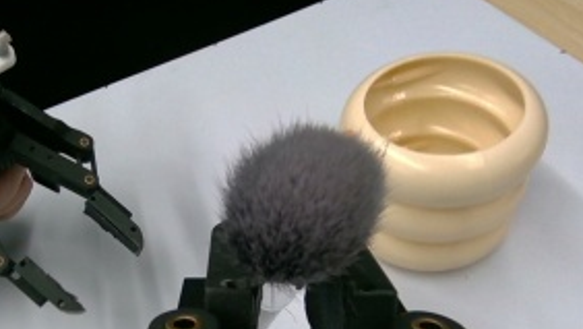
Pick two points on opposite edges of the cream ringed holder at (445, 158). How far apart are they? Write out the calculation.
Real span ≈ 12.4 cm
Opposite edges: (429, 54), (477, 260)
Apparent span = √((477 − 429)² + (260 − 54)²) = 212 px
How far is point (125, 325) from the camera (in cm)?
31.4
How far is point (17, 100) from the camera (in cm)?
24.7
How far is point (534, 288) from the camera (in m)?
0.264
